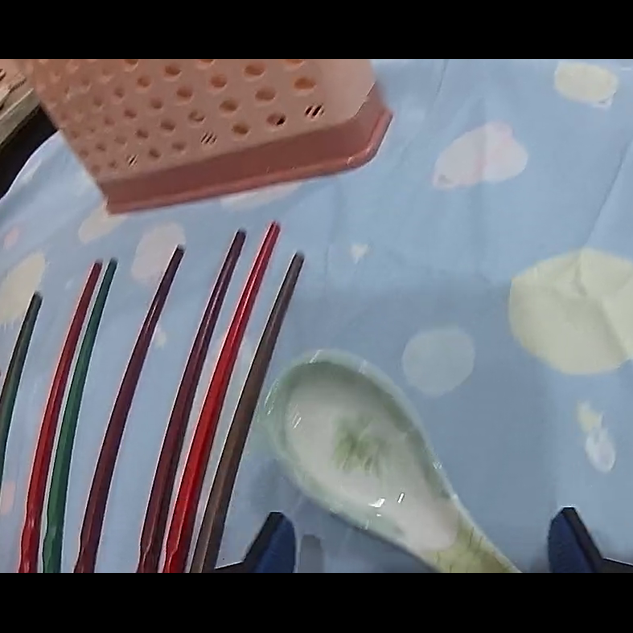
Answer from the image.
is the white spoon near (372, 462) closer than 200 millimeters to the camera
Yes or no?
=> yes
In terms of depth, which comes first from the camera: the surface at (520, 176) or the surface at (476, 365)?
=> surface at (476, 365)
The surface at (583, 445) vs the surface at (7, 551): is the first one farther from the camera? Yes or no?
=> no
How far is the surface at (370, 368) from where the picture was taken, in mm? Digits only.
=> 156
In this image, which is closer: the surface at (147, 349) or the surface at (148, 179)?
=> surface at (147, 349)
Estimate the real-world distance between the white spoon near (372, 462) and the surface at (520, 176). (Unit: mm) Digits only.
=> 133
